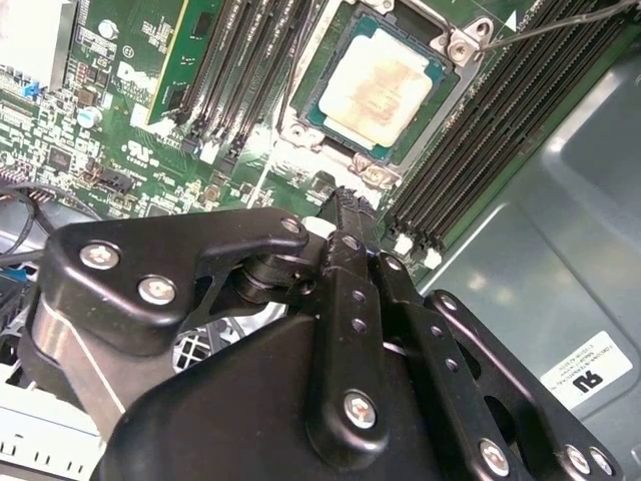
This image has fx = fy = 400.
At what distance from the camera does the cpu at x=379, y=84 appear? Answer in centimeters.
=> About 18 centimeters.
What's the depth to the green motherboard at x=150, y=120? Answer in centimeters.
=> Estimated at 17 centimeters.
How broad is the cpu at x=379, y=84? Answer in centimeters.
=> Close to 4 centimeters.
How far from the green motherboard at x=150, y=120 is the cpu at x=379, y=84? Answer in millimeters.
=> I'd say 103 millimeters.
